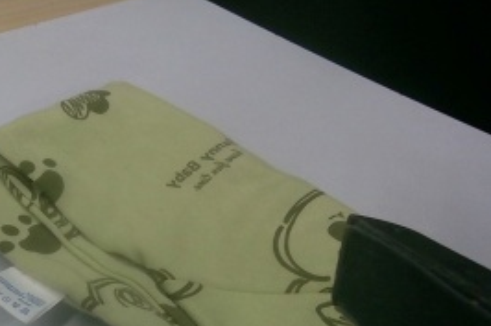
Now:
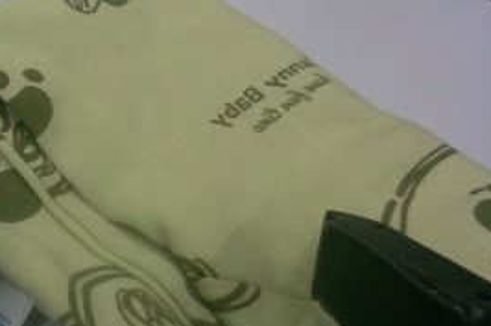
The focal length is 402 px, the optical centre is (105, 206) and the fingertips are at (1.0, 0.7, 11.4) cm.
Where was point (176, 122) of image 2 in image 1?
[144, 187]
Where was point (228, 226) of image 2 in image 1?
[180, 248]
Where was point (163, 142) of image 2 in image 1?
[136, 200]
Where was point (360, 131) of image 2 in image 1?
[262, 185]
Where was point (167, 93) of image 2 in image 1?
[137, 168]
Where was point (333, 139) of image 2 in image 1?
[244, 190]
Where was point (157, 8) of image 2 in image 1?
[127, 113]
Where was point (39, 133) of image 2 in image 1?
[56, 199]
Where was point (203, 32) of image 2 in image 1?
[159, 127]
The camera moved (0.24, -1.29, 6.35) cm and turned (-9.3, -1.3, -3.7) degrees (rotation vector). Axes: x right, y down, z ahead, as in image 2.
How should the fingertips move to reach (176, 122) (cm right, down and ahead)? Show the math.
Same point in image 1: (144, 187)
Lens distortion: small
Corrected for the turn = (144, 187) rotated by (9.3, 1.3, 3.7) degrees = (157, 123)
Parallax in x = 157 - 176 = -19 px
Pixels from centre = 157 - 105 = 52 px
Depth = (focal length × move right - pixels from centre × move ahead) / parallax = (402 × 0.24 - 52 × 6.35) / (-19) = (96.48 - 330.2) / (-19) = -233.72 / (-19) = 12.3 cm
Right of the camera = (x - centre x) × depth / focal length = (176 - 105) × 12.3 / 402 = 2.2 cm
Down from the camera = (y - centre y) × depth / focal length = (122 - 206) × 12.3 / 402 = -2.6 cm
Offset = (right, down, depth) - fingertips = (2.2, -2.6, 12.3) - (1.0, 0.7, 11.4) = (1.2, -3.3, 0.9) cm
Is that point where the fingertips would close? no
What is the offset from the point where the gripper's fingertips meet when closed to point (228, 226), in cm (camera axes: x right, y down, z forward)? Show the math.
Same point in image 1: (180, 248)
Lens distortion: small
Corrected for the turn = (180, 248) rotated by (9.3, 1.3, 3.7) degrees = (188, 188)
Parallax in x = 188 - 228 = -40 px
Pixels from centre = 188 - 105 = 83 px
Depth = (focal length × move right - pixels from centre × move ahead) / parallax = (402 × 0.24 - 83 × 6.35) / (-40) = (96.48 - 527.05) / (-40) = -430.57 / (-40) = 10.8 cm
Right of the camera = (x - centre x) × depth / focal length = (228 - 105) × 10.8 / 402 = 3.3 cm
Down from the camera = (y - centre y) × depth / focal length = (226 - 206) × 10.8 / 402 = 0.5 cm
Offset = (right, down, depth) - fingertips = (3.3, 0.5, 10.8) - (1.0, 0.7, 11.4) = (2.3, -0.2, -0.6) cm
Is that point where the fingertips would close? maybe
